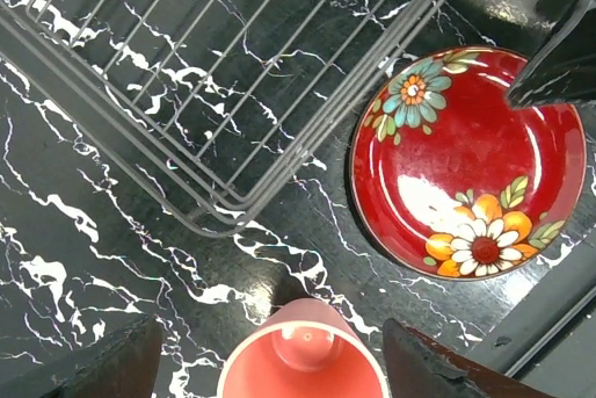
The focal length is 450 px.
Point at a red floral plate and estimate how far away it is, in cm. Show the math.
Location: (466, 181)
Edges: (385, 86), (547, 244)
Size in the image = sqrt((547 - 385)^2 + (244 - 86)^2) = 226 px
Real size: about 15.7 cm
Depth = focal length * real size / size in the image = 450 * 15.7 / 226 = 31.3 cm
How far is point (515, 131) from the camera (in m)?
0.313
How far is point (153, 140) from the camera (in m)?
0.345
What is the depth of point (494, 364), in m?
0.348
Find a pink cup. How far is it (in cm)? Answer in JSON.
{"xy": [302, 386], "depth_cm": 32.9}
